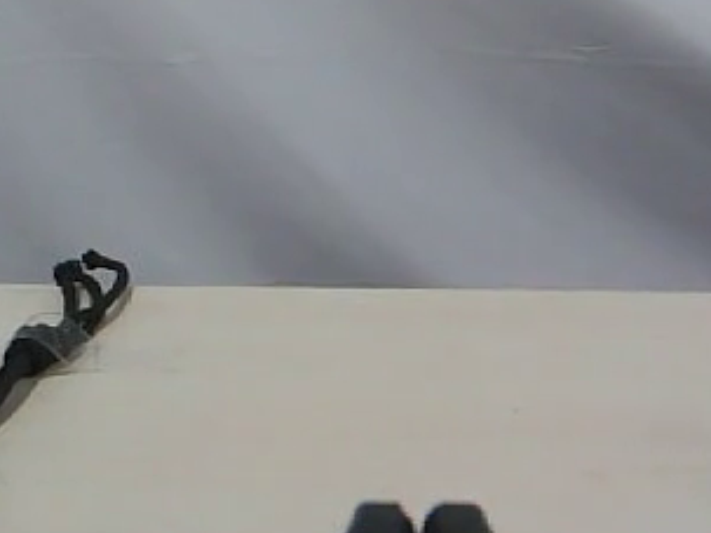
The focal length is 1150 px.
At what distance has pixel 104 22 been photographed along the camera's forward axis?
38.67 inches

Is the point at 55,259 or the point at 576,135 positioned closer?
the point at 576,135

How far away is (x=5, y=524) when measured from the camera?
0.51 metres

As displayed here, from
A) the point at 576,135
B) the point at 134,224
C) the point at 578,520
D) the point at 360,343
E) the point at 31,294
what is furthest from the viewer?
the point at 134,224

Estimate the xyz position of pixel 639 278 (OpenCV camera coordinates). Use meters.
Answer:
(0.242, 0.010, 0.981)

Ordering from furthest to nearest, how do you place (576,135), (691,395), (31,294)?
(576,135)
(31,294)
(691,395)

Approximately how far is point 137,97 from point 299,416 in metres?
0.51

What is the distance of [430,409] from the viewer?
0.57 metres

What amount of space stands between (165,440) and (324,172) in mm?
469

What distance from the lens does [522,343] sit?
633mm

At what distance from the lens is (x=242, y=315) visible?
2.270 ft

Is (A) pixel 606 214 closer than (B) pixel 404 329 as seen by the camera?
No

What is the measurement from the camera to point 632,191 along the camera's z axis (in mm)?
951

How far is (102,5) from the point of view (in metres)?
0.98

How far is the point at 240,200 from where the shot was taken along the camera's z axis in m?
1.02

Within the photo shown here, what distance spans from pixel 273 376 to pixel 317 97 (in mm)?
410

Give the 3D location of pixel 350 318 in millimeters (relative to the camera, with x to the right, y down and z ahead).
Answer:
(-3, 30, 677)

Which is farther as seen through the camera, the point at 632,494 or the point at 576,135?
the point at 576,135

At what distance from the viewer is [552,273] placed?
3.264 feet

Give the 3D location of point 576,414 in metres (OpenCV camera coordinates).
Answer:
(0.107, 0.072, 0.559)

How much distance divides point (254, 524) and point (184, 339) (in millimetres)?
198

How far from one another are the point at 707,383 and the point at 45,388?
0.35 meters

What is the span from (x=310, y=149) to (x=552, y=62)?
21.6 cm
